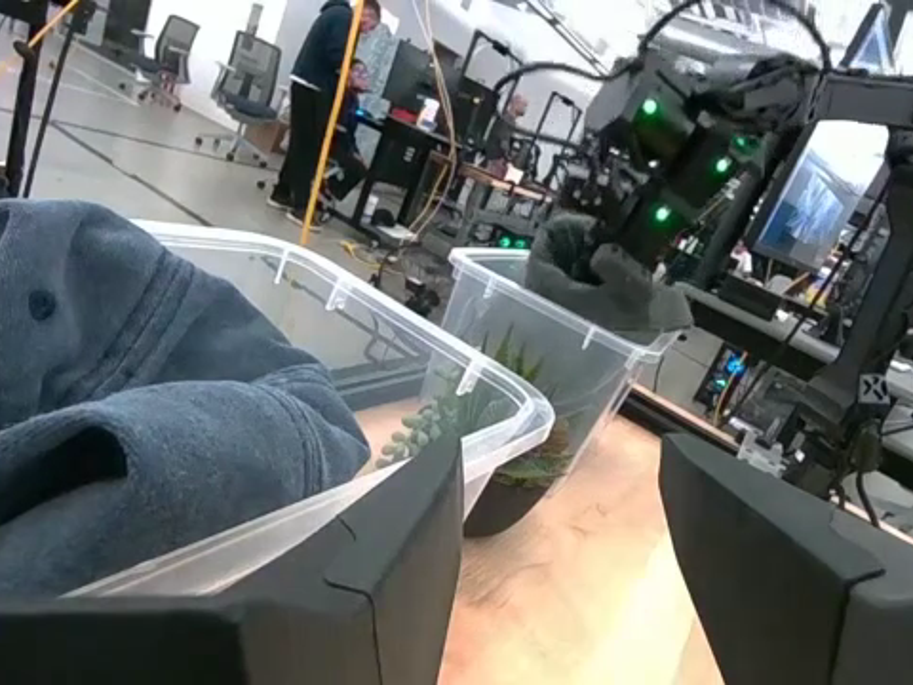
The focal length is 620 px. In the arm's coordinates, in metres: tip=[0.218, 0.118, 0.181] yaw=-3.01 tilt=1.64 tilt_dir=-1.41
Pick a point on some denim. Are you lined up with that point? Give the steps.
Denim: pixel (115, 417)
Spot straight below the gripper: (463, 644)
Offset right in the image ~ -0.075 m
Offset up in the image ~ 0.001 m
Image right, in the arm's axes = (cos(yaw), sin(yaw)) = (cos(-3.01), sin(-3.01)) = (-0.991, -0.131)
Image up, in the arm's axes = (-sin(yaw), cos(yaw)) = (0.131, -0.991)
Move = offset right * image right + offset up * image up = -0.075 * (-0.991, -0.131) + 0.001 * (0.131, -0.991) = (0.074, 0.009) m
New position = tip + move = (0.218, 0.118) + (0.074, 0.009) = (0.292, 0.127) m
Length of the move = sqrt(0.074**2 + 0.009**2) = 0.075 m
Lined up (within 0.02 m)? 0.075 >= 0.02, so no
